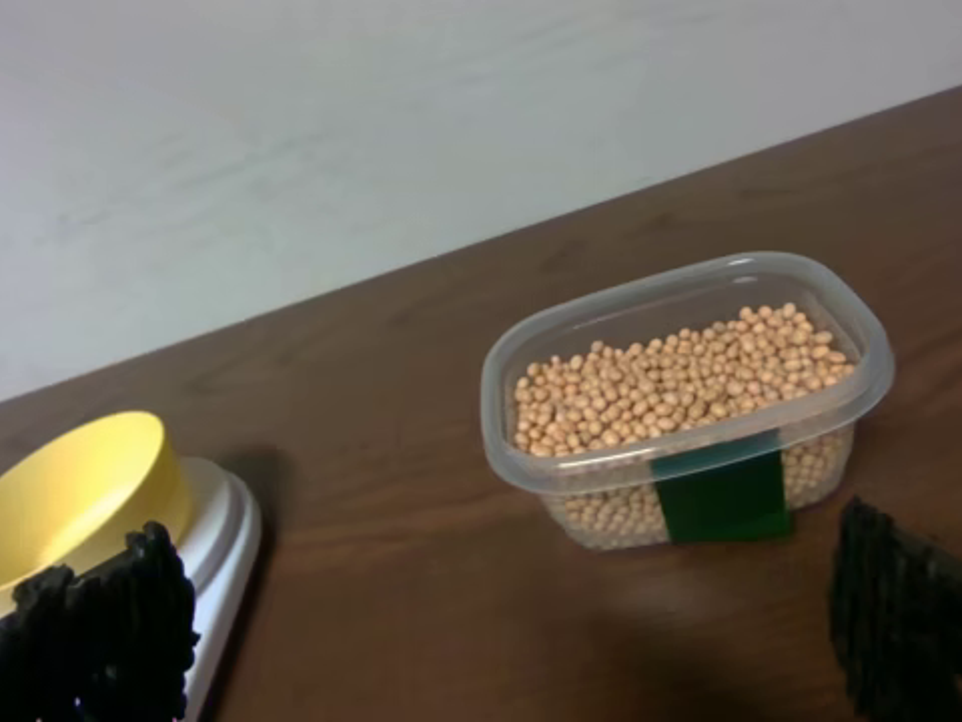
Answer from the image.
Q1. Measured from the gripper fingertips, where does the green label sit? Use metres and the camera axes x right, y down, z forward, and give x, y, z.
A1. 0.089, 0.020, 0.155

